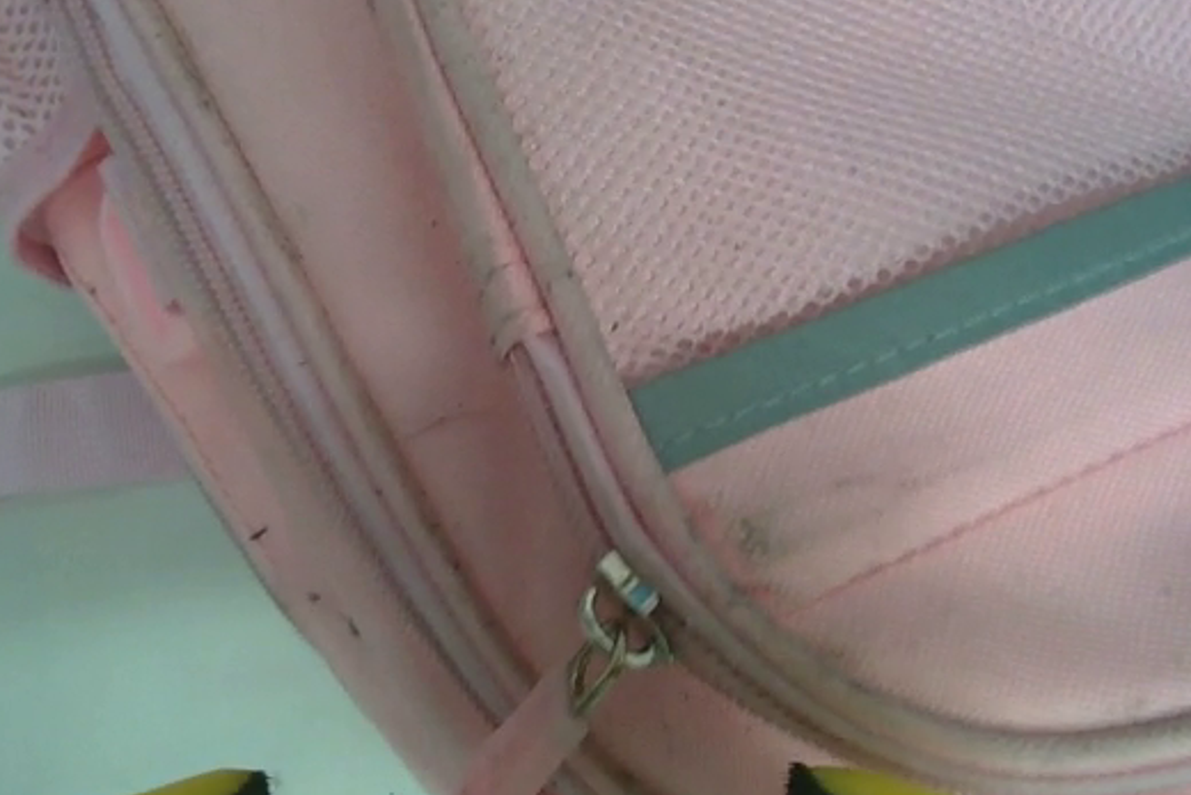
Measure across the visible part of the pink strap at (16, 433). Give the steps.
Real size ≈ 2.5 cm
Opposite edges: (9, 388), (26, 494)
Apparent size = sqrt((26 - 9)^2 + (494 - 388)^2) = 107 px
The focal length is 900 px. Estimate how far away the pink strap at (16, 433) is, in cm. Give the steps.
Distance = focal length * real size / apparent size = 900 * 2.5 / 107 = 21.0 cm
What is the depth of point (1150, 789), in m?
0.10
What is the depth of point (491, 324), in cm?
9.6
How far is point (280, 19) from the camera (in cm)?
12.2
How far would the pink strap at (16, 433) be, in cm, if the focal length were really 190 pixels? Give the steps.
Distance = focal length * real size / apparent size = 190 * 2.5 / 107 = 4.4 cm
